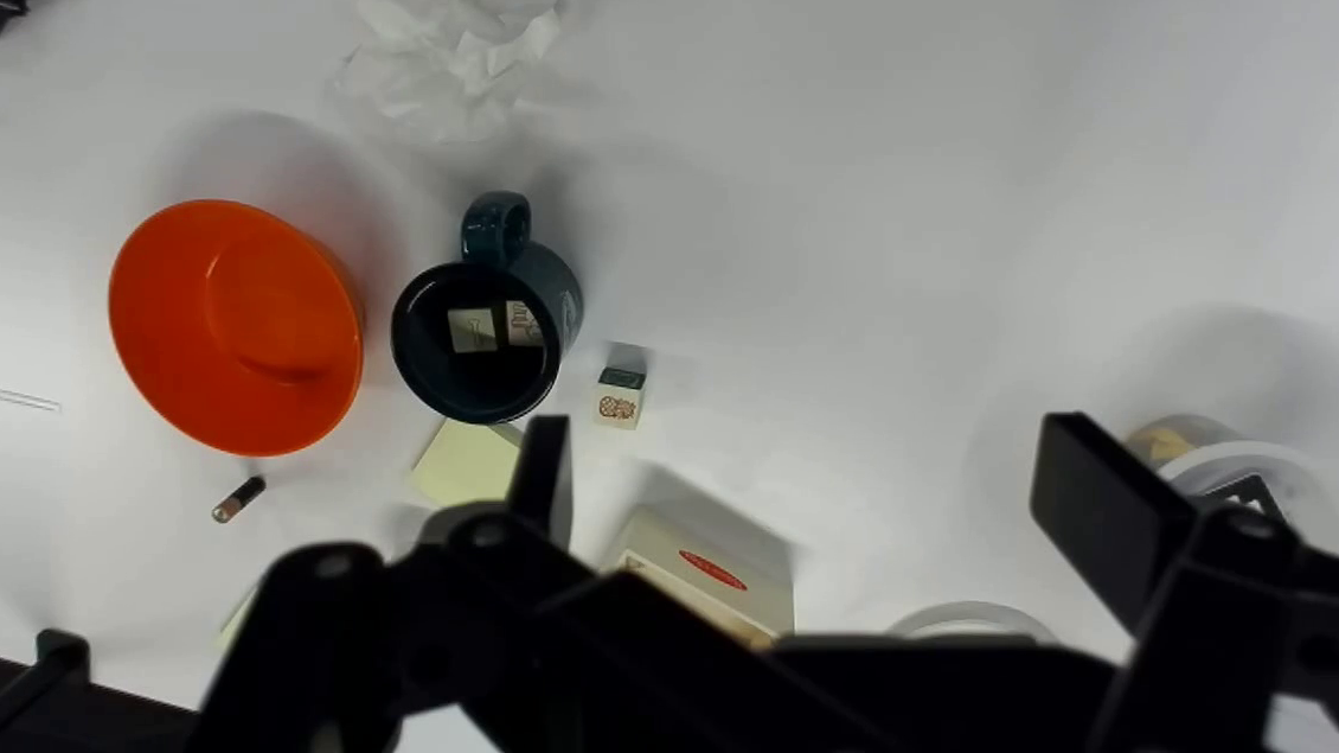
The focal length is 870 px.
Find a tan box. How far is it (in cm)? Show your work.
Pixel: (713, 582)
Edge pixels: (620, 534), (792, 627)
Span in the image = sqrt((792 - 620)**2 + (627 - 534)**2) = 196 px
Actual span ~ 13.1 cm
Depth = focal length * actual span / span in the image = 870 * 13.1 / 196 = 58.1 cm
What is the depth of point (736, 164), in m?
0.552
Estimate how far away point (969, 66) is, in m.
0.512
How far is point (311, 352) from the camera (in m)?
0.629
